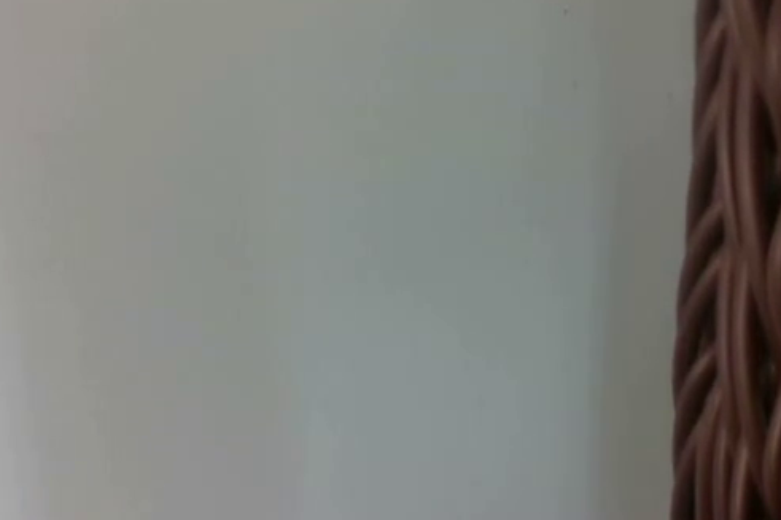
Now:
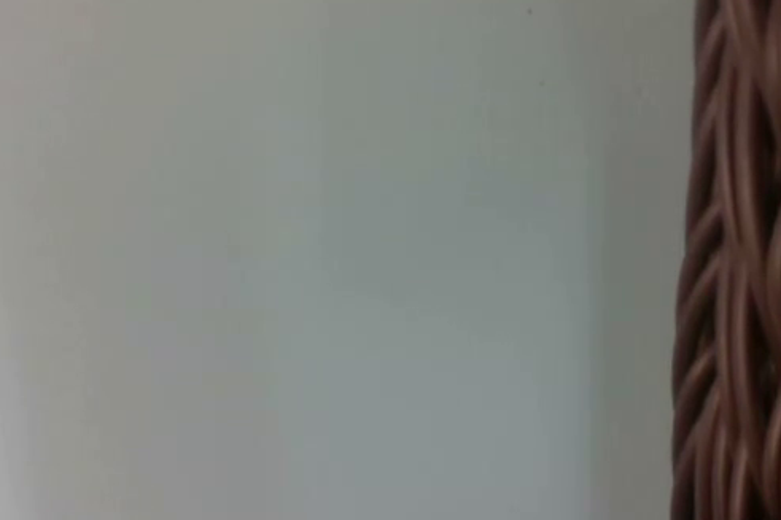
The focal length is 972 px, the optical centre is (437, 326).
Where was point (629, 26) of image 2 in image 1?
[662, 28]
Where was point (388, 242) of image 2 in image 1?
[419, 236]
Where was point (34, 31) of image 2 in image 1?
[78, 14]
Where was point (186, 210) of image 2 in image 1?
[222, 198]
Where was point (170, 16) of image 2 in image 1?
[213, 4]
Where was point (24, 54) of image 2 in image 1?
[68, 37]
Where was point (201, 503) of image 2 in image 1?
[225, 489]
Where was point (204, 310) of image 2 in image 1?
[235, 298]
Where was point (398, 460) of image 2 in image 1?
[420, 453]
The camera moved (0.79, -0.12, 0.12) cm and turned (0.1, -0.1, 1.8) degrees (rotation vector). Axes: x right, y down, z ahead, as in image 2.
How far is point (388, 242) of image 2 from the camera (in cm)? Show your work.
Same point in image 1: (419, 236)
Lens distortion: small
Corrected for the turn = (419, 236) rotated by (-0.1, 0.1, -1.8) degrees = (418, 238)
Shift in x = 418 - 388 = 30 px
Pixels from centre = 418 - 437 = -19 px
Depth = (focal length * move right - pixels from centre * move ahead) / shift = (972 * 0.79 - (-19) * 0.12) / 30 = (767.88 - (-2.28)) / 30 = 770.16 / 30 = 25.7 cm
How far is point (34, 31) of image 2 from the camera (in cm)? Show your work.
Same point in image 1: (78, 14)
Lens distortion: small
Corrected for the turn = (78, 14) rotated by (-0.1, 0.1, -1.8) degrees = (71, 27)
Shift in x = 71 - 34 = 37 px
Pixels from centre = 71 - 437 = -366 px
Depth = (focal length * move right - pixels from centre * move ahead) / shift = (972 * 0.79 - (-366) * 0.12) / 37 = (767.88 - (-43.92)) / 37 = 811.8 / 37 = 21.9 cm
